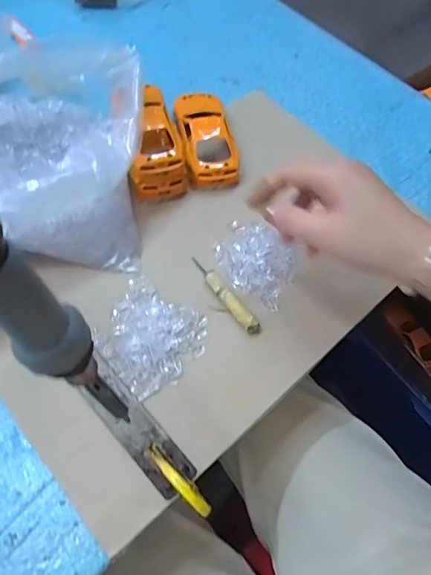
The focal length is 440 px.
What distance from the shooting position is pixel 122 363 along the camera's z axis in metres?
0.35

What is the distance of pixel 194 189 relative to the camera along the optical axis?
45.3 centimetres

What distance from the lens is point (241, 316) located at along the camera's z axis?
1.214 ft

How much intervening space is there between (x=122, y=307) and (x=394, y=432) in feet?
2.24

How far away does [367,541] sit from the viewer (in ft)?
1.28

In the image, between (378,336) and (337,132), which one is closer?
(337,132)

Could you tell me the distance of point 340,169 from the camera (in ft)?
0.99

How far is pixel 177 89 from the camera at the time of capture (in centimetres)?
53.0

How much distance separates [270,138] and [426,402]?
1.667ft

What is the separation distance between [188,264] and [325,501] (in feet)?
0.83

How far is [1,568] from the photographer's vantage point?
284 millimetres

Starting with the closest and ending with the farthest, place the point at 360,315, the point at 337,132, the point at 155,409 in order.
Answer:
1. the point at 155,409
2. the point at 360,315
3. the point at 337,132

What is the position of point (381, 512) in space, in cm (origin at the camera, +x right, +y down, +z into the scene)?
(14.8, 20.2, 39.4)

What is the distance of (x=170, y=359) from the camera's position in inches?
14.01

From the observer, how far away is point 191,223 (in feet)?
1.42

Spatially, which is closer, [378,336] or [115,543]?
[115,543]

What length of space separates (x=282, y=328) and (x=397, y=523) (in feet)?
0.67

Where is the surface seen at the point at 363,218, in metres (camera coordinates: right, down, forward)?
(0.098, -0.046, 0.293)

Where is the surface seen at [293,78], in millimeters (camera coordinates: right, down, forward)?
(95, -257, 541)

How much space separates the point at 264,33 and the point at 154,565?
2.031 ft

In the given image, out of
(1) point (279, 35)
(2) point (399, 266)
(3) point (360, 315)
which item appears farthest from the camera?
(1) point (279, 35)

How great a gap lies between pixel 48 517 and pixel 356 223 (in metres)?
0.29

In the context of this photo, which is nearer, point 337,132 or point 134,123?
point 134,123
